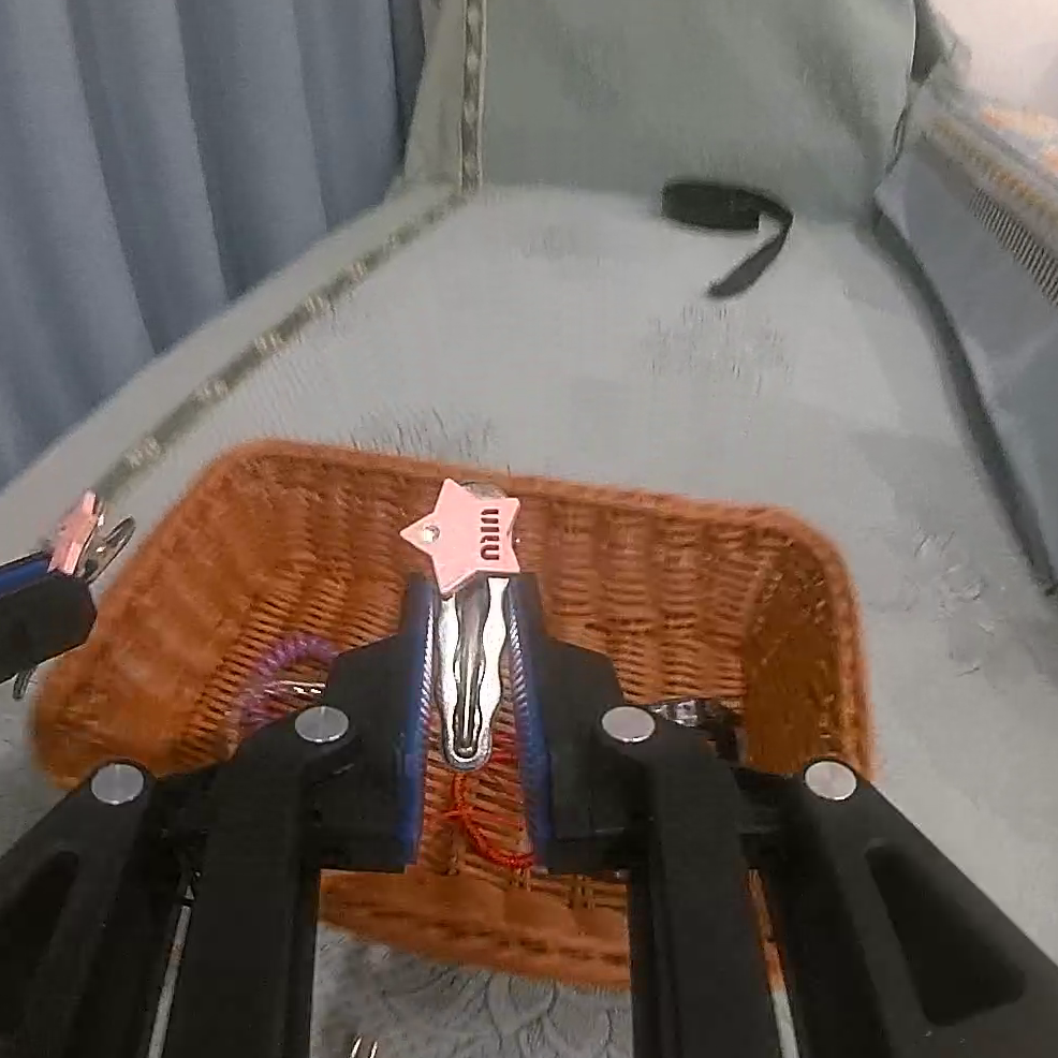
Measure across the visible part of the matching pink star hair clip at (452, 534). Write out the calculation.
Physical size ≈ 2.1 cm
Opposite edges: (414, 546), (516, 515)
Apparent size = √((516 - 414)² + (546 - 515)²) = 107 px
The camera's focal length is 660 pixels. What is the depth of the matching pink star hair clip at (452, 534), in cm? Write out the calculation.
Depth = focal length × physical size / apparent size = 660 × 2.1 / 107 = 13.0 cm
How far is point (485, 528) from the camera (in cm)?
12.7
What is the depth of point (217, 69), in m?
0.644
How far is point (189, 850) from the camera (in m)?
0.063
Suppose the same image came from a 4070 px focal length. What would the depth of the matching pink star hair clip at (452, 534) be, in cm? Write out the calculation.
Depth = focal length × physical size / apparent size = 4070 × 2.1 / 107 = 79.9 cm
